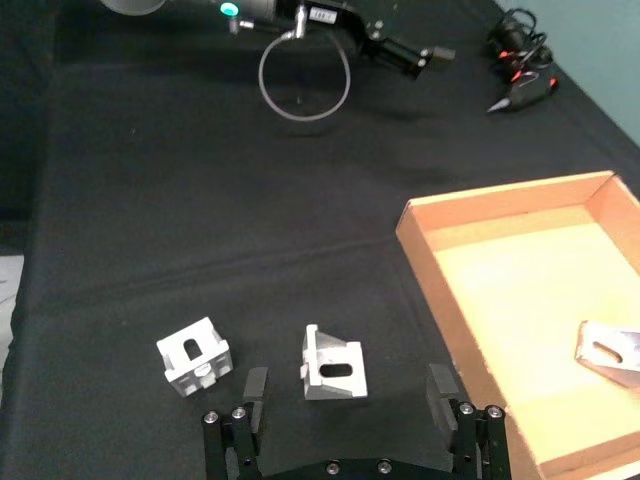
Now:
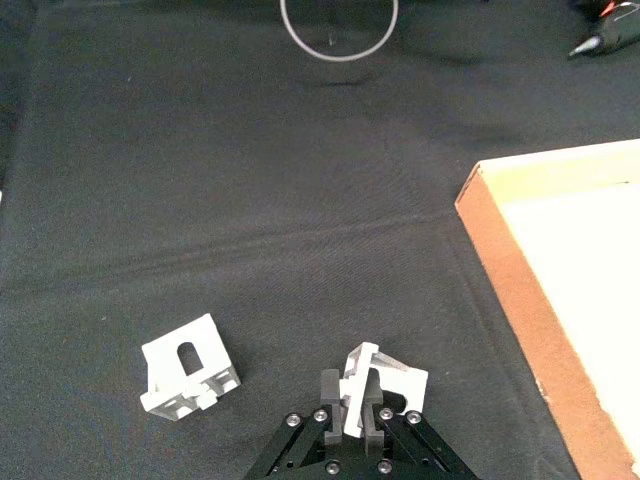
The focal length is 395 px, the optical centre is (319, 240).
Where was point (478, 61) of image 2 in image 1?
[416, 116]
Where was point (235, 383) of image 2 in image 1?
[229, 368]
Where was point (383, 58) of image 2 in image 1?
[340, 115]
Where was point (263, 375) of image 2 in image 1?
[249, 362]
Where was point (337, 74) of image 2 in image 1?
[304, 127]
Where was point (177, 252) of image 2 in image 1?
[179, 271]
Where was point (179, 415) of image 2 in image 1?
[187, 393]
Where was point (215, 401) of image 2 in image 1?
[214, 382]
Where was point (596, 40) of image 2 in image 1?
[507, 101]
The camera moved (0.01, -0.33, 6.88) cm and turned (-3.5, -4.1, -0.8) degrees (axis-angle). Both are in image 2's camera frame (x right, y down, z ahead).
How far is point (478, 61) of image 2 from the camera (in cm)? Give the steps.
Same point in image 1: (416, 116)
Lens distortion: small
With the camera's turn undone = (416, 116) rotated by (3.5, 4.1, 0.8) degrees = (451, 88)
Shift in x = 451 − 478 = -27 px
Pixels from centre = 451 − 319 = 132 px
Depth = (focal length × move right − pixels from centre × move ahead) / shift = (395 × 0.01 − 132 × 6.88) / (-27) = (3.95 − 908.16) / (-27) = -904.21 / (-27) = 33.5 cm
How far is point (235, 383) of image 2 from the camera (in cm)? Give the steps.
Same point in image 1: (229, 368)
Lens distortion: small
With the camera's turn undone = (229, 368) rotated by (3.5, 4.1, 0.8) degrees = (258, 339)
Shift in y = 339 − 383 = -44 px
Pixels from centre = 339 − 240 = 99 px
Depth = (focal length × move down − pixels from centre × move ahead) / shift = (395 × (-0.33) − 99 × 6.88) / (-44) = (-130.35 − 681.12) / (-44) = -811.47 / (-44) = 18.4 cm
